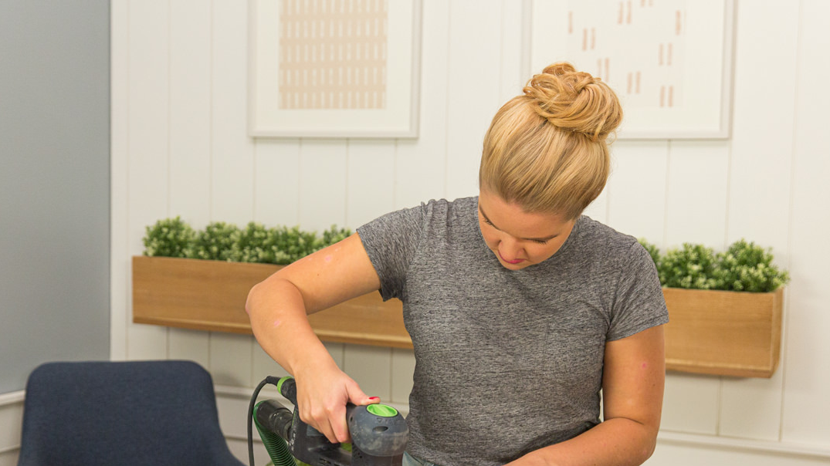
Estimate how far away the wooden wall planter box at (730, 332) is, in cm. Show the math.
Edges: (664, 335), (781, 335)
Actual size ≈ 28.8 cm
Size in the image = 781 − 664 = 117 px
Focal length ≈ 810 px
Depth = focal length × actual size / size in the image = 810 × 28.8 / 117 = 199.4 cm
